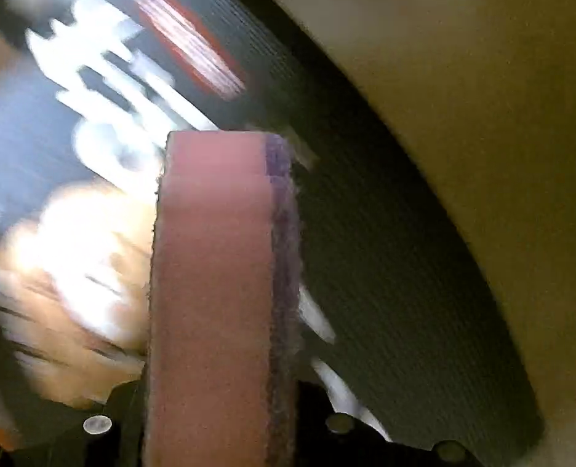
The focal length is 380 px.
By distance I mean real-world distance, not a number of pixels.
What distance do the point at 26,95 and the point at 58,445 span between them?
248 millimetres

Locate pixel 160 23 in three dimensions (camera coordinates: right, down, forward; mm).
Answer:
(-77, -141, 212)

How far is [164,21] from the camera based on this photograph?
212mm

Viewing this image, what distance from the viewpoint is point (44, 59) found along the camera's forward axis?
0.21 meters

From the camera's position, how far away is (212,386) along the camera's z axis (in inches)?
2.76

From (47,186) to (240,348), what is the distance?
0.20 m

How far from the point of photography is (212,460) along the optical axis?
0.210 feet

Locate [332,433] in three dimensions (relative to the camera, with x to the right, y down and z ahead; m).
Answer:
(0.012, 0.047, 0.081)

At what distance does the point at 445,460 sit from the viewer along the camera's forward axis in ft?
0.23

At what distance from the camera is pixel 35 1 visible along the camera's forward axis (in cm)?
21.3

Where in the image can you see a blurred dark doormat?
[392, 238]

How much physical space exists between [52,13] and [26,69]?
0.05m

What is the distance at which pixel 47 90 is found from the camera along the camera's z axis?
209 millimetres

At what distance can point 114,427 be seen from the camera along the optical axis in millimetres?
74
